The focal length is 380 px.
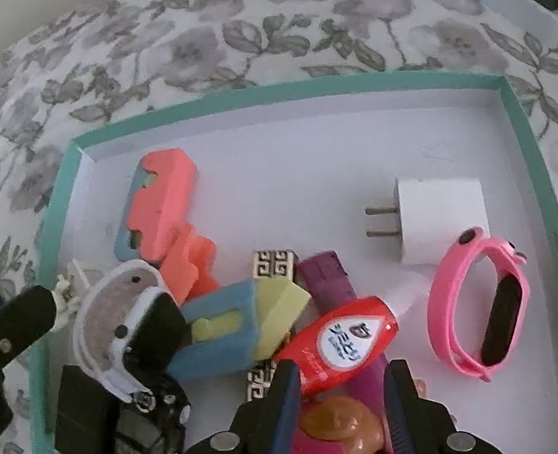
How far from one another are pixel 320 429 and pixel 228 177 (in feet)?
0.502

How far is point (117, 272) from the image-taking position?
0.171m

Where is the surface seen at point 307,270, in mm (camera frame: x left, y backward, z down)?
(-14, -181, 21)

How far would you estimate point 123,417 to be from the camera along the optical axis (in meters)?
0.150

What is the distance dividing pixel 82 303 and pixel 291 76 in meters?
0.199

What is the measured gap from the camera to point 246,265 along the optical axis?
8.04 inches

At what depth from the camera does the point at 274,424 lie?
8.0cm

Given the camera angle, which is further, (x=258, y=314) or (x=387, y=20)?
(x=387, y=20)

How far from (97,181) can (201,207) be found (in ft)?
0.316

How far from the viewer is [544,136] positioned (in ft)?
0.658

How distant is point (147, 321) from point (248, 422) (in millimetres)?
72

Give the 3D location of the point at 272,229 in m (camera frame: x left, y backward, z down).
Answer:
(0.003, -0.209, 0.001)

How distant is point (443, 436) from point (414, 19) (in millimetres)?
301

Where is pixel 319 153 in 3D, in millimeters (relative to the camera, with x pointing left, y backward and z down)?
(-23, -222, -44)

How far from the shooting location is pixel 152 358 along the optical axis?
146 mm

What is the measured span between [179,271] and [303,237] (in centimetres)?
6.8

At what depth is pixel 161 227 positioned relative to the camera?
20.2cm

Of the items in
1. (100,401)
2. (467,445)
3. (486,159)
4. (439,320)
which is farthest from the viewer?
(486,159)

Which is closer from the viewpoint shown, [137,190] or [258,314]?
[258,314]

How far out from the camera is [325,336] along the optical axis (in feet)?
0.483

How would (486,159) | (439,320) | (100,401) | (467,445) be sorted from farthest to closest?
1. (486,159)
2. (100,401)
3. (439,320)
4. (467,445)

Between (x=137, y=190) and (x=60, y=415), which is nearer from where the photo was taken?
(x=60, y=415)

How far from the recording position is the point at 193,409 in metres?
0.179
